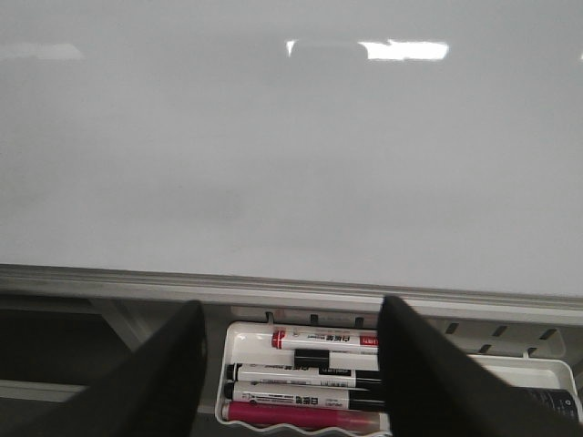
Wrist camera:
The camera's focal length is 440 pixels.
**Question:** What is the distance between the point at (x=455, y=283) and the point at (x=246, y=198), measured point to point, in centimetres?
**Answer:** Estimated: 13.6 centimeters.

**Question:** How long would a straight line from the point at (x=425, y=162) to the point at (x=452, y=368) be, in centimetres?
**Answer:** ~17.9 centimeters

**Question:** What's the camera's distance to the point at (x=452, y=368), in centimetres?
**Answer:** The point at (x=452, y=368) sits about 8.1 centimeters away.

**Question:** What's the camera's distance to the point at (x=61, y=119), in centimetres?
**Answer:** The depth is 25.6 centimeters.

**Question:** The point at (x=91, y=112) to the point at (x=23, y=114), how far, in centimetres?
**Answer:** roughly 4.1 centimeters

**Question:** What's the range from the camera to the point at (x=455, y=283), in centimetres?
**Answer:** 27.0 centimeters or so.

